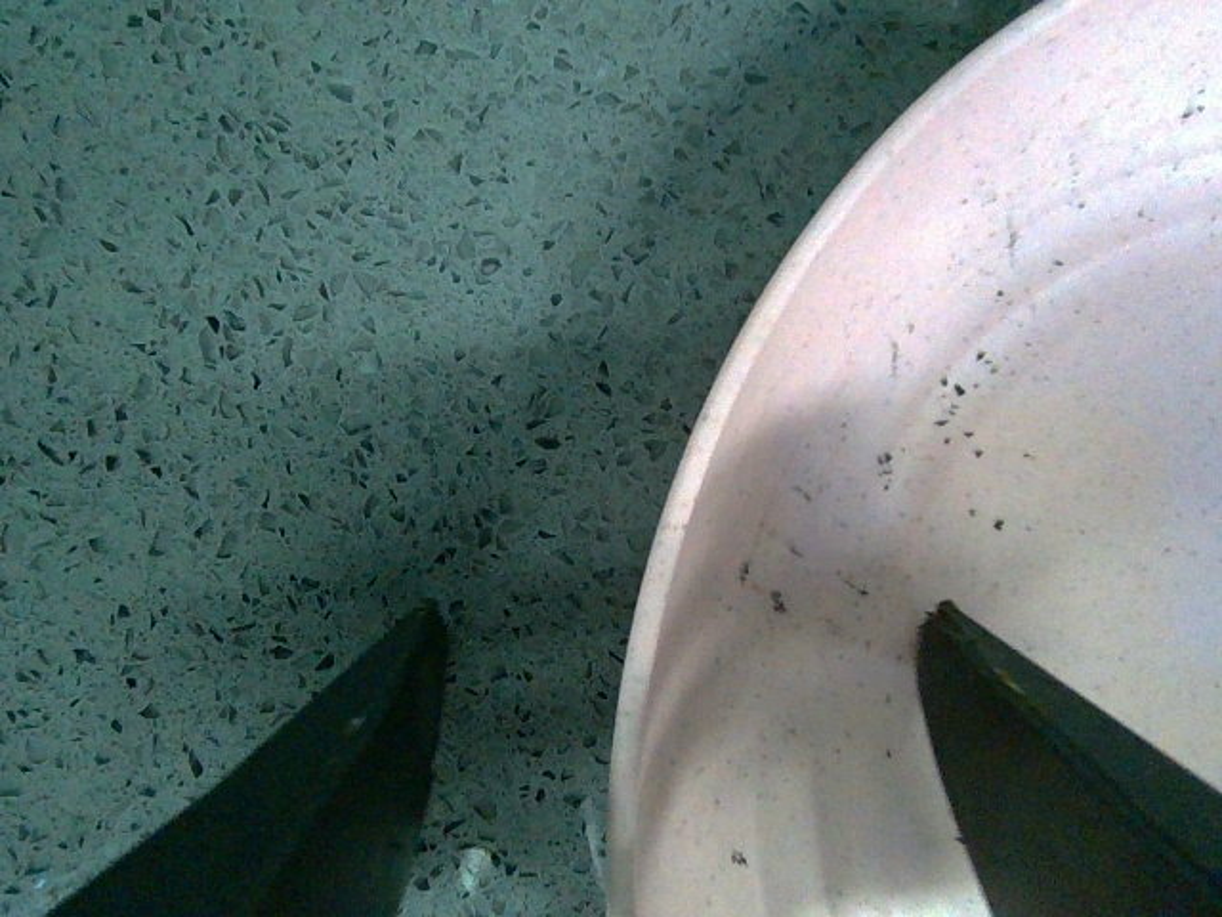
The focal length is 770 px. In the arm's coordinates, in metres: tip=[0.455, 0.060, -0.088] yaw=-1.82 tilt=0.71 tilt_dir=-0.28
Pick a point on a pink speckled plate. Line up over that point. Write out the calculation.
Pink speckled plate: at (965, 405)
Spot straight below the gripper: (677, 630)
Gap right in the picture ≈ 0.042 m
Gap up in the picture ≈ 0.032 m
Picture right, in the arm's axes = (cos(yaw), sin(yaw)) = (cos(-1.82), sin(-1.82)) = (-0.247, -0.969)
Picture up, in the arm's axes = (-sin(yaw), cos(yaw)) = (0.969, -0.247)
Move = gap right × picture right + gap up × picture up = 0.042 × (-0.247, -0.969) + 0.032 × (0.969, -0.247) = (0.021, -0.049) m
Target = tip + move = (0.455, 0.060) + (0.021, -0.049) = (0.476, 0.011) m
Distance to move = √(0.021² + (-0.049)²) = 0.053 m
Lined up before moving (within 0.02 m)? 0.053 ≥ 0.02, so no
